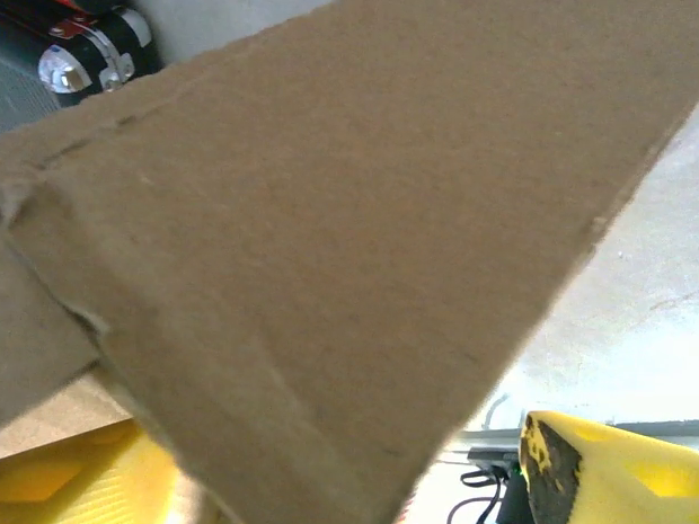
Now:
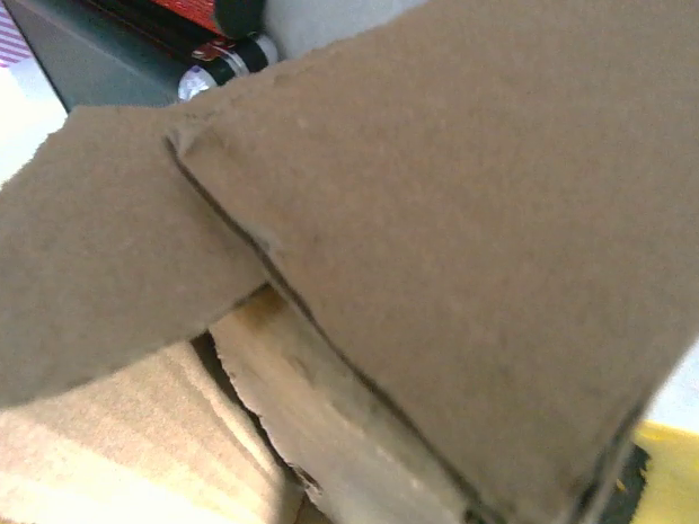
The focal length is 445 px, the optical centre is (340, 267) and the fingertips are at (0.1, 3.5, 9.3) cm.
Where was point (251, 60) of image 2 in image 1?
[118, 37]
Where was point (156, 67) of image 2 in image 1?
[9, 46]
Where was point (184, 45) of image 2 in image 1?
[39, 22]
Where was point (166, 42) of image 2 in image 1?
[18, 18]
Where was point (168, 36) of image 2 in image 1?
[20, 12]
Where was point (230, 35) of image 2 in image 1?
[91, 10]
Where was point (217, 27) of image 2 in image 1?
[73, 3]
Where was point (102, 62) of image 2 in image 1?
out of view
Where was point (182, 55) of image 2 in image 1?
[38, 33]
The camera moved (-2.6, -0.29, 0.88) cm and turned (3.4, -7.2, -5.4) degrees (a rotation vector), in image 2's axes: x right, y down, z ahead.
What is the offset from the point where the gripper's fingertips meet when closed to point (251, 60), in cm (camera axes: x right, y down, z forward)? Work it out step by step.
Same point in image 1: (118, 37)
Lens distortion: small
Without the rotation = (118, 37) rotated by (-3.4, 7.2, 5.4) degrees = (208, 64)
Disparity in x = 208 − 251 = -43 px
Pixels from centre = 208 − 340 = -132 px
Depth = (focal length × move right − pixels from centre × move ahead) / disparity = (445 × (-2.6) − (-132) × 0.88) / (-43) = (-1157 − (-116.16)) / (-43) = -1040.84 / (-43) = 24.2 cm
Right of the camera ≈ -4.9 cm
Down from the camera ≈ -11.4 cm
Offset = (right, down, depth) − fingertips = (-4.9, -11.4, 24.2) − (0.1, 3.5, 9.3) = (-5.0, -14.9, 14.9) cm
Between the fingers? no
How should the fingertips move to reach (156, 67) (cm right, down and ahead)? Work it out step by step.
Same point in image 1: (9, 46)
Lens distortion: small
Without the rotation = (9, 46) rotated by (-3.4, 7.2, 5.4) degrees = (114, 69)
Disparity in x = 114 − 156 = -42 px
Pixels from centre = 114 − 340 = -226 px
Depth = (focal length × move right − pixels from centre × move ahead) / disparity = (445 × (-2.6) − (-226) × 0.88) / (-42) = (-1157 − (-198.88)) / (-42) = -958.12 / (-42) = 22.8 cm
Right of the camera ≈ -9.6 cm
Down from the camera ≈ -10.5 cm
Offset = (right, down, depth) − fingertips = (-9.6, -10.5, 22.8) − (0.1, 3.5, 9.3) = (-9.7, -14.0, 13.5) cm
Between the fingers? no
